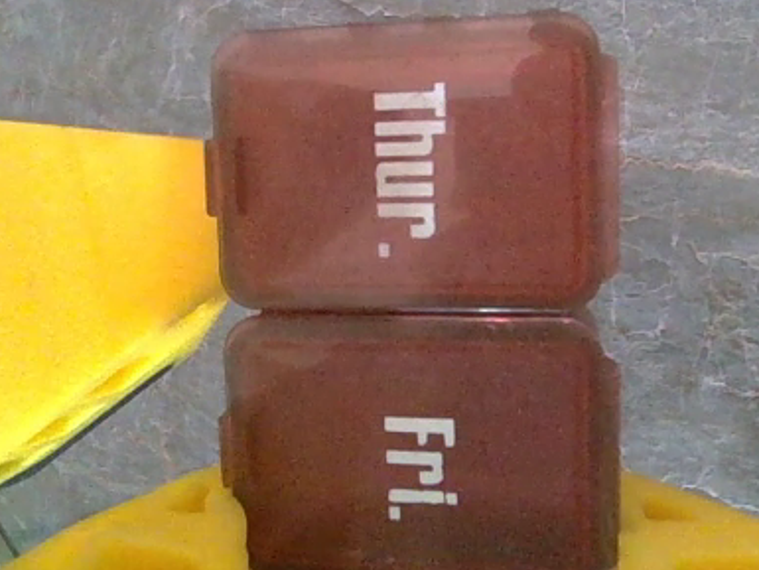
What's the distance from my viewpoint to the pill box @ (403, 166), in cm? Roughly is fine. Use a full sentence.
Along the camera's viewing axis, the pill box @ (403, 166) is 7 centimetres out.
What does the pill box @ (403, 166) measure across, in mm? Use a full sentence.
The width across the pill box @ (403, 166) works out to 27 millimetres.
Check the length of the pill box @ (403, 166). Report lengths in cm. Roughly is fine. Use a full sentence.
Along its longest axis, the pill box @ (403, 166) measures 4 centimetres.
